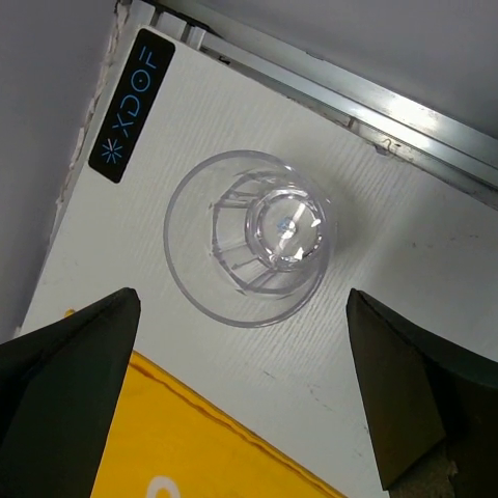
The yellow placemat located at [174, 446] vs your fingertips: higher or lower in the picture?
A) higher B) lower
B
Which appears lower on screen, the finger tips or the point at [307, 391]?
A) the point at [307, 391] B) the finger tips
A
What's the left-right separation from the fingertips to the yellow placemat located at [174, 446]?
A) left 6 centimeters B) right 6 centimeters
A
